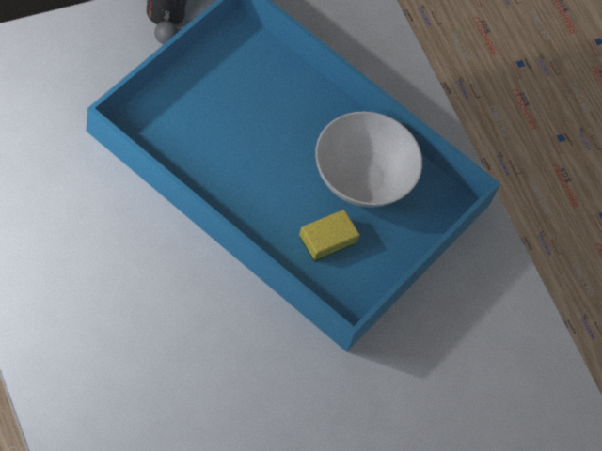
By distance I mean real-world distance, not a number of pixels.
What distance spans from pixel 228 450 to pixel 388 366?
0.309m

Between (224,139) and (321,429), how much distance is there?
560 millimetres

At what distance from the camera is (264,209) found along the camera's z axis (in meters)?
2.852

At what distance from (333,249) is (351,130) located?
236 millimetres

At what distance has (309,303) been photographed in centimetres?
272.0

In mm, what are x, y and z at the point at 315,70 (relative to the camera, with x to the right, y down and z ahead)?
(26, -281, 3005)

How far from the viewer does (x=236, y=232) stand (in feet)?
8.989

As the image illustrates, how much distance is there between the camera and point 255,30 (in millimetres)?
3028

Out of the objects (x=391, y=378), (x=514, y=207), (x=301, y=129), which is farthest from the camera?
(x=514, y=207)

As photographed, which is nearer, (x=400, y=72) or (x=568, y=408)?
(x=568, y=408)

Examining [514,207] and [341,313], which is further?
[514,207]

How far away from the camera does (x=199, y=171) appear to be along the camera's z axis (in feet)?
9.414

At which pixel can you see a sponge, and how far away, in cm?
(328,235), 280.7 cm

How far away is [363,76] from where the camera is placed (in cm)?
292.6

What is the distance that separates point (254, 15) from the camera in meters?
3.031

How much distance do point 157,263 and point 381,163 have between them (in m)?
0.445

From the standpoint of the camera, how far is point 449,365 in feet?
9.063

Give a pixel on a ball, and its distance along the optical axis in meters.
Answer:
[165,31], 2.954 meters

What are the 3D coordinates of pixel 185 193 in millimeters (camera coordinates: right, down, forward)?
(-193, -54, 2769)
